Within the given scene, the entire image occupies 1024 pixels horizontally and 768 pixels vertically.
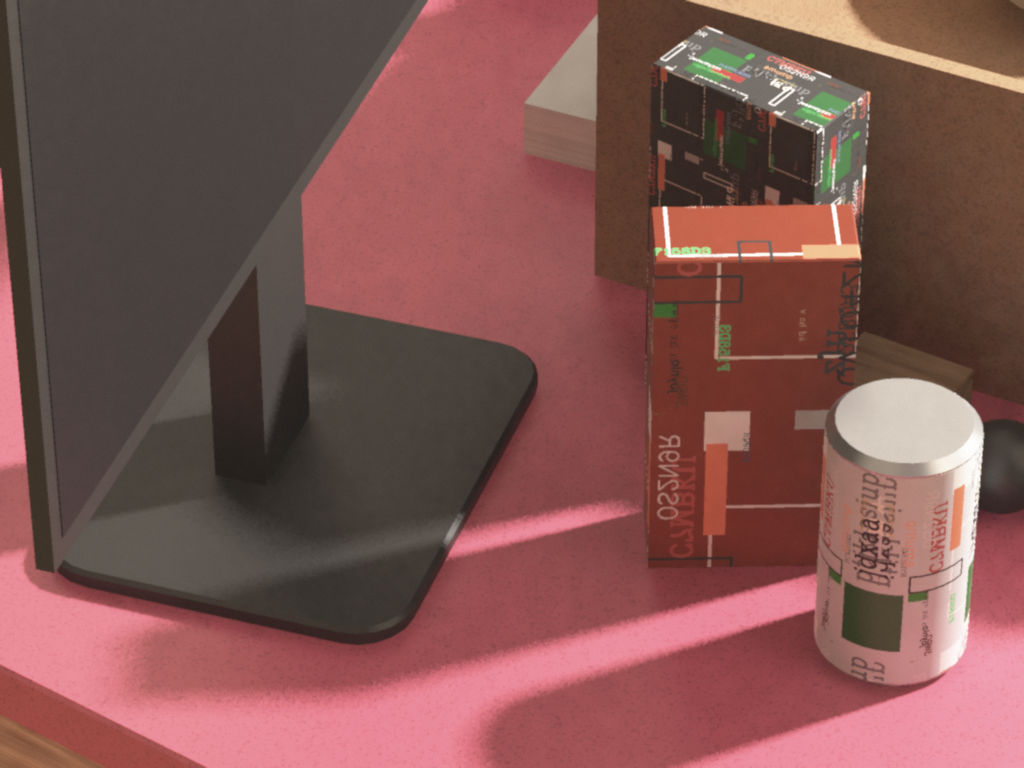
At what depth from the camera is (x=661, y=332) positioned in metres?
1.851

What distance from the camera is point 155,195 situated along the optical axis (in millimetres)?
1719

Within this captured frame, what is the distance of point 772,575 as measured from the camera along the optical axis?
6.322 feet

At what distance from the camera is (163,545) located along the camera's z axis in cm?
192.9

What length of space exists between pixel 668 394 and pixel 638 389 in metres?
0.164

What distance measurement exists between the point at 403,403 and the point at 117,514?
150 millimetres

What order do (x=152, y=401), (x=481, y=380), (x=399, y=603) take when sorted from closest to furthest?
(x=152, y=401) < (x=399, y=603) < (x=481, y=380)

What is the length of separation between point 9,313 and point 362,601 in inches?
11.26

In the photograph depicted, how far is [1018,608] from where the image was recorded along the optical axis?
75.15 inches

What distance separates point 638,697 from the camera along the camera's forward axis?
1.862 metres

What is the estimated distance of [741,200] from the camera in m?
1.933

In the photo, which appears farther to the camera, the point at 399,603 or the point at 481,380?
the point at 481,380

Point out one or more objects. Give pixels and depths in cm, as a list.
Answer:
- can [897, 531]: 181.1 cm
- monitor [186, 239]: 176.4 cm

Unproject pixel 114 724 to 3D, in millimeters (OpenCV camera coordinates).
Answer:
(-169, 145, 1851)

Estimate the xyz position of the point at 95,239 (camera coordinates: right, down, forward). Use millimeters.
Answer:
(-159, -55, 1664)

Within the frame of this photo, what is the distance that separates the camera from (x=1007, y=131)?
1.942 metres

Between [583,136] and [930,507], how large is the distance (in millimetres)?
427
